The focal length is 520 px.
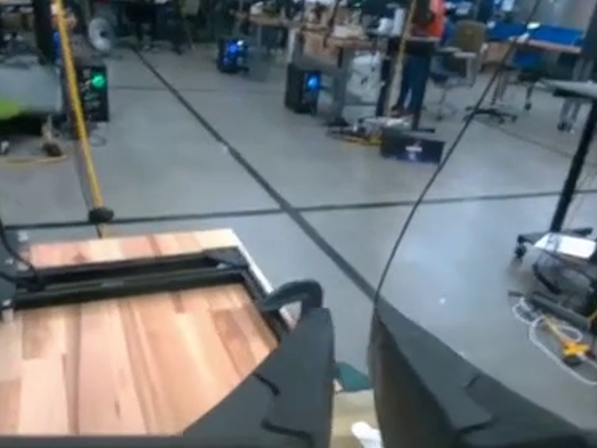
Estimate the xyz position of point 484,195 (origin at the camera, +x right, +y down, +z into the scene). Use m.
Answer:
(1.408, -0.215, 3.879)

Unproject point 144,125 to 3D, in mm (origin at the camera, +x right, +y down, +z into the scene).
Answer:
(-1338, -853, 4510)

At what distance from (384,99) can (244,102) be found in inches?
61.31

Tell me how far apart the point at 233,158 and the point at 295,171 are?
1.653 feet

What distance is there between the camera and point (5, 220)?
266.6 cm

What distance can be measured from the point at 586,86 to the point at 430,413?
117.84 inches

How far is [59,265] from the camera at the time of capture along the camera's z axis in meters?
0.758

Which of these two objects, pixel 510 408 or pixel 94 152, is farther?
pixel 94 152

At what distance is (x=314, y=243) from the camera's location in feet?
9.331

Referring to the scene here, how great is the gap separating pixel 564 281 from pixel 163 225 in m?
2.156

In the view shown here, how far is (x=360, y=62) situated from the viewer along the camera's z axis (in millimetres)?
5434

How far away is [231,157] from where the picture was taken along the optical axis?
4025 millimetres

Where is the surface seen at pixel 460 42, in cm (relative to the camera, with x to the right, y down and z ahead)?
(180.8, -201.8, 575.7)

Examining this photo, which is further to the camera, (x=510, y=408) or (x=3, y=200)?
(x=3, y=200)

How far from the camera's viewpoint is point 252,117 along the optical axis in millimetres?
5229

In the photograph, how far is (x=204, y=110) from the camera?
5.221 metres

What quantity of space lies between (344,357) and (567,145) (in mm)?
4754

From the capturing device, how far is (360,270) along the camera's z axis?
262.1 cm

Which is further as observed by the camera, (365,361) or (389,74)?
(389,74)

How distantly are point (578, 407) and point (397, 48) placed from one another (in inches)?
141.71

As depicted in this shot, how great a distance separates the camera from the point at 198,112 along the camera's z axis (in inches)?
202.12

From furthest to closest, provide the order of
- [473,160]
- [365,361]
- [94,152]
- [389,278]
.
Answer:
[473,160], [94,152], [389,278], [365,361]

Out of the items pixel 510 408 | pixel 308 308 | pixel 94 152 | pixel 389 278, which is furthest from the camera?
pixel 94 152
